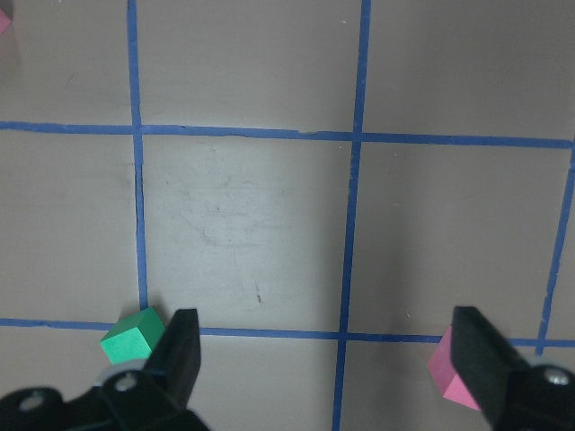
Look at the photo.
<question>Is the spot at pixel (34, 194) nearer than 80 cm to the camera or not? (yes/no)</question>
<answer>Yes</answer>
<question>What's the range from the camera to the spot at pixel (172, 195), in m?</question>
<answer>Estimated at 0.472 m.</answer>
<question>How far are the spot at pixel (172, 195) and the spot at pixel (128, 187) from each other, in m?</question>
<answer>That's roughly 0.050 m.</answer>
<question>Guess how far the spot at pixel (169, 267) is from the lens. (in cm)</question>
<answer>49.1 cm.</answer>
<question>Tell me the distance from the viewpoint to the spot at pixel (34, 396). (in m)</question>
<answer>Roughly 0.093 m.</answer>
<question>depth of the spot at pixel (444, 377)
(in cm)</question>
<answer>I'd say 47.3 cm.</answer>
